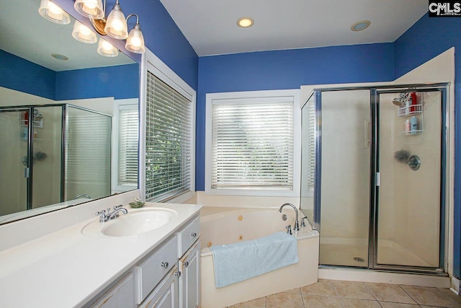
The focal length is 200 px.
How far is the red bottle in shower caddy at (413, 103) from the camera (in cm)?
212.7
